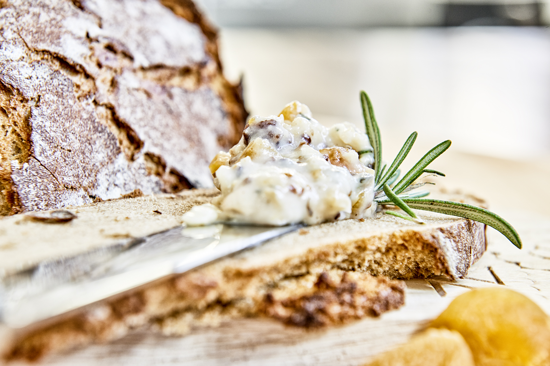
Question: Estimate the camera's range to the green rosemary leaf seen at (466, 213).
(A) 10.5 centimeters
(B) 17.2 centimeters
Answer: (A) 10.5 centimeters

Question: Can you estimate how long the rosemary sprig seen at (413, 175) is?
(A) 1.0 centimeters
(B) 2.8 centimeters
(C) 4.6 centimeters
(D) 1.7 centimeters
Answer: (C) 4.6 centimeters

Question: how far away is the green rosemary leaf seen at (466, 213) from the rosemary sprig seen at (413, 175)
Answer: 1.4 centimeters

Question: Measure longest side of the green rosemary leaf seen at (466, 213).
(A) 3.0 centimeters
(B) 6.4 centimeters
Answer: (A) 3.0 centimeters

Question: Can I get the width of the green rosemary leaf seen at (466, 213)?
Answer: 0.3 centimeters

